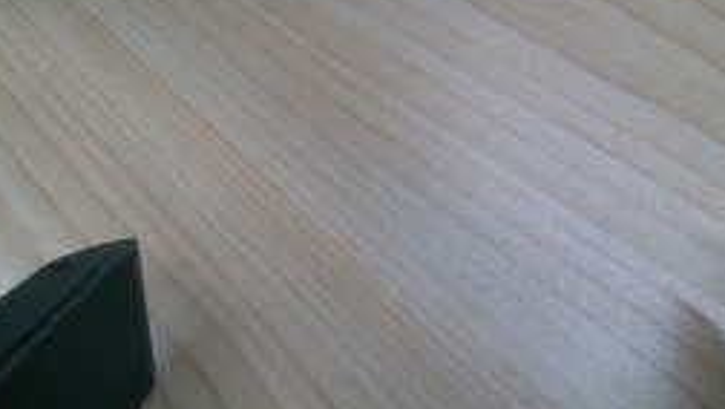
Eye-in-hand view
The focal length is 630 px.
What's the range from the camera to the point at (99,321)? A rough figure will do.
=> 3 inches
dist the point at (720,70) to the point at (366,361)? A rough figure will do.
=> 4 inches
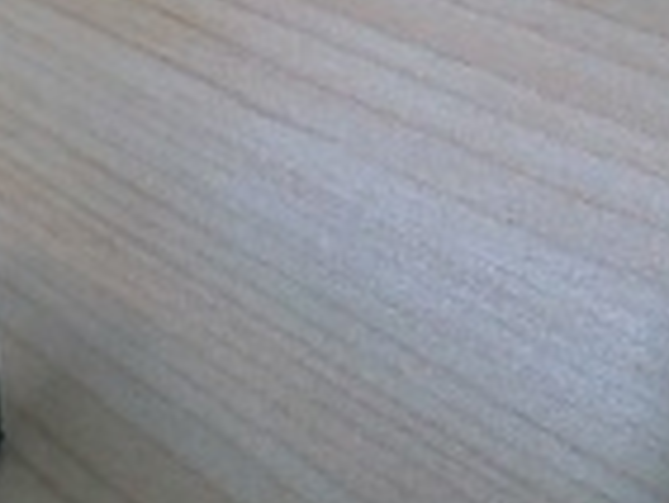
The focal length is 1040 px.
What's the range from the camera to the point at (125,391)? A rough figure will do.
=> 4 inches
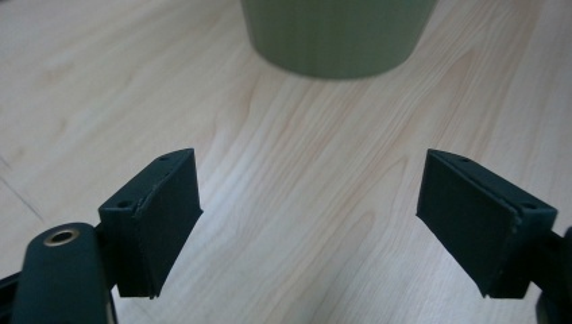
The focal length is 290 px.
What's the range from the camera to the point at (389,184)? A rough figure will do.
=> 7 inches
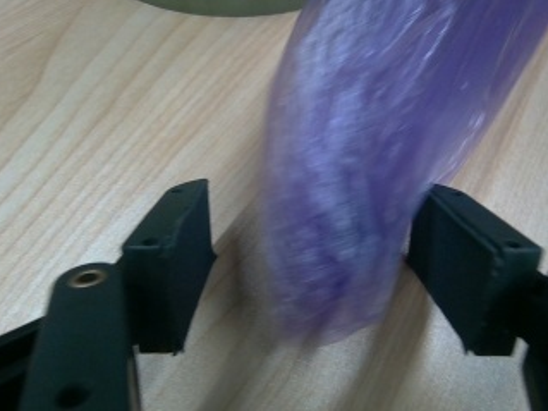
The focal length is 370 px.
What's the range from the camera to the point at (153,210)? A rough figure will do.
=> 3 inches
